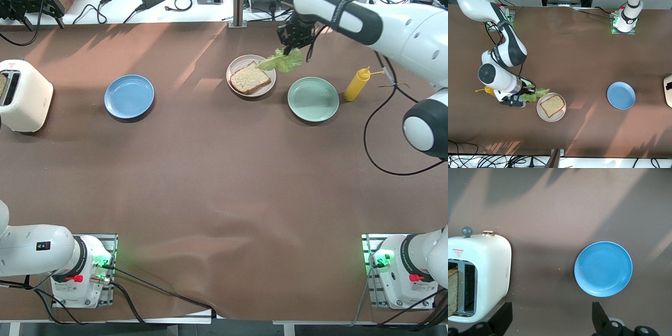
If I wanted my jaws lined up with the toaster at pixel (x=483, y=269), how far would I slide sideways? Tell me briefly. My estimate is 7.0 inches left.
Does the TCP fall short of the toaster at pixel (x=483, y=269) after 3.8 inches along its heading? Yep.
